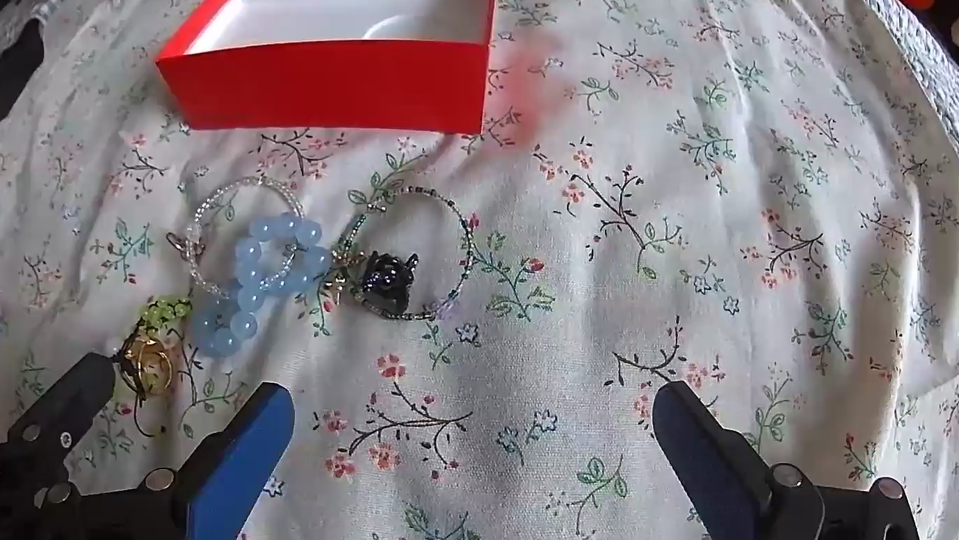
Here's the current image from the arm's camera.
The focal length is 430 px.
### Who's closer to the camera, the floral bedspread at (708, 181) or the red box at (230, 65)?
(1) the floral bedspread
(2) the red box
(2) the red box

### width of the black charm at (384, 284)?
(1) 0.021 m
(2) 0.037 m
(1) 0.021 m

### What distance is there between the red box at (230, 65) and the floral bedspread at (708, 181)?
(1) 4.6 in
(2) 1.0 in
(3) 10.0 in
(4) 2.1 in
(3) 10.0 in

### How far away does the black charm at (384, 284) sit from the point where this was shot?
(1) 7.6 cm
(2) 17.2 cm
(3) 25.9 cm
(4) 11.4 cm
(2) 17.2 cm

